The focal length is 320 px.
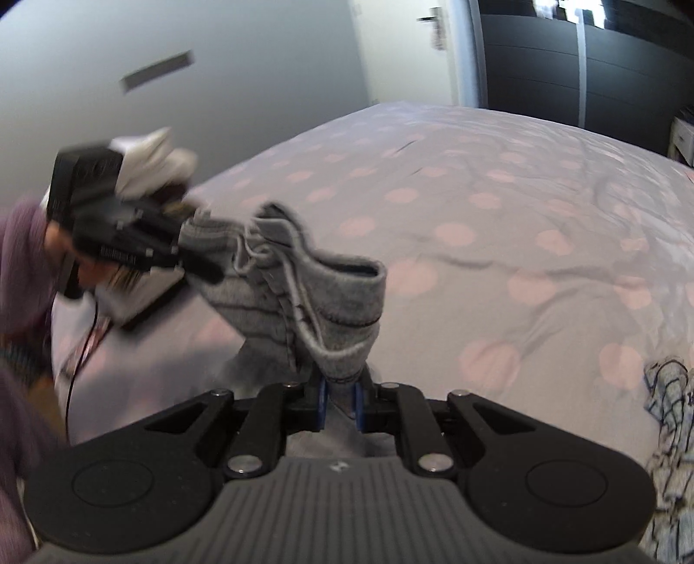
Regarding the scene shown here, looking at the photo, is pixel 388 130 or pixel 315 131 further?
pixel 315 131

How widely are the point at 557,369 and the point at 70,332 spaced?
94.9cm

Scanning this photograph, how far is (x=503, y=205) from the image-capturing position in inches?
23.26

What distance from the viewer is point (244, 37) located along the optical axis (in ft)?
4.98

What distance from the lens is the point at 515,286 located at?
42.9 centimetres

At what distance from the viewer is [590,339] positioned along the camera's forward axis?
1.089 feet

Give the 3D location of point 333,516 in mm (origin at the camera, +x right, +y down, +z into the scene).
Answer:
(-2, 35, 42)

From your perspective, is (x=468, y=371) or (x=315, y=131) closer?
(x=468, y=371)

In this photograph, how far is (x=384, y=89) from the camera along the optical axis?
235.8cm

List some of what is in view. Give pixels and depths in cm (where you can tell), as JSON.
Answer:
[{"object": "dark wardrobe", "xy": [564, 65], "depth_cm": 132.4}, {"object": "patterned garment", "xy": [672, 416]}]

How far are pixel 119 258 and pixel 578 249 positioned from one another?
649 mm

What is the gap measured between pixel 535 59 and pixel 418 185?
1844mm

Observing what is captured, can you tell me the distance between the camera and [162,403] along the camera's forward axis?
38.6cm

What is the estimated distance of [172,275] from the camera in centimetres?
48.9

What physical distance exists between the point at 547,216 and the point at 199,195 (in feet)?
3.29

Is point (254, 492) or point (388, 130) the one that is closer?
point (254, 492)

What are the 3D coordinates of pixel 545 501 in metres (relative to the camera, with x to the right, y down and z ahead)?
(0.035, 0.036, 0.040)

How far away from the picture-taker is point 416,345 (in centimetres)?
39.3
